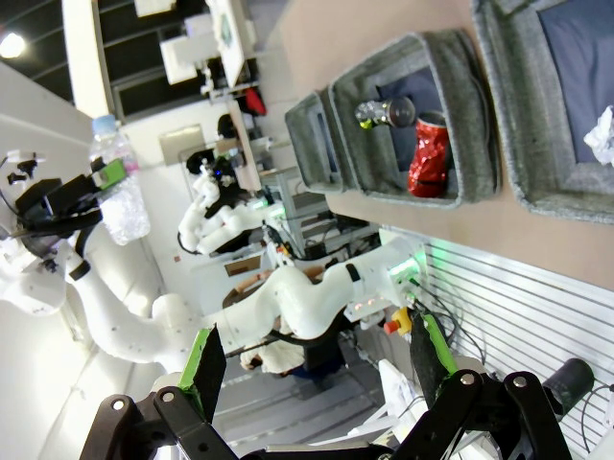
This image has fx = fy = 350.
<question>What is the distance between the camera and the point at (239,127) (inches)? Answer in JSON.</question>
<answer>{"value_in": 84.3}</answer>
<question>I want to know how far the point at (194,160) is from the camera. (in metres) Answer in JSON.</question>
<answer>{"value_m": 5.534}</answer>
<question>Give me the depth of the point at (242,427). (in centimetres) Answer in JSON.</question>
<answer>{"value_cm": 411.9}</answer>
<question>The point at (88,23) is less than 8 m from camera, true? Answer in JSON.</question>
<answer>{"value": true}</answer>
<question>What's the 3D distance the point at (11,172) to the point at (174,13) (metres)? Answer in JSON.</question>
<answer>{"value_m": 6.507}</answer>
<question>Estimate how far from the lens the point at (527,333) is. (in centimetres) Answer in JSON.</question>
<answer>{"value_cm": 59.1}</answer>
